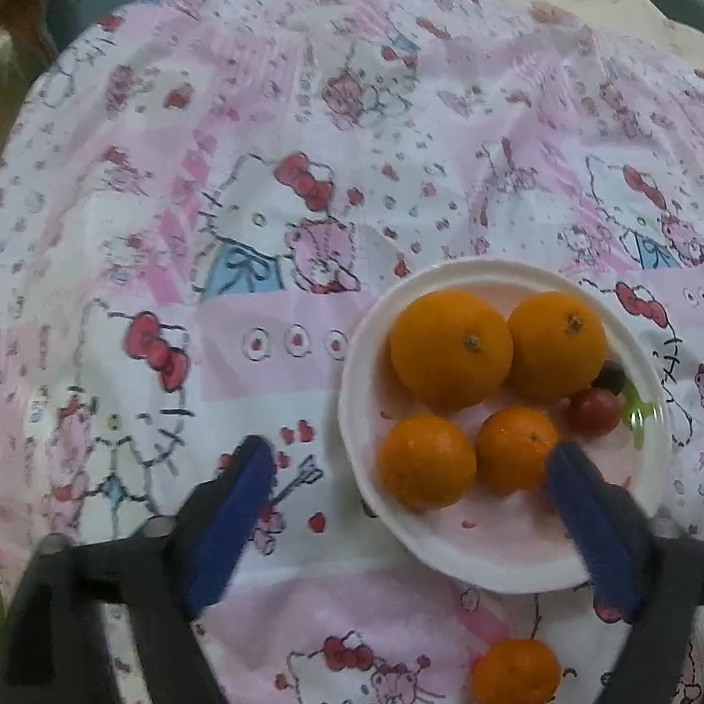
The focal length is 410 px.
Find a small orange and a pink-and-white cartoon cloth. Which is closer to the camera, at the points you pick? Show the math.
Small orange: pixel (427, 465), depth ≈ 16.8 cm
Pink-and-white cartoon cloth: pixel (294, 130), depth ≈ 30.5 cm
Depths: 16.8 < 30.5
Closer: small orange
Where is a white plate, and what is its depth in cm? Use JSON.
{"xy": [506, 547], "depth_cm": 18.4}
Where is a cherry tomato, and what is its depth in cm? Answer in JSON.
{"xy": [595, 411], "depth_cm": 22.0}
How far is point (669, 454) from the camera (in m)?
0.21
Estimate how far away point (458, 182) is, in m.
0.28
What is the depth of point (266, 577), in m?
0.16
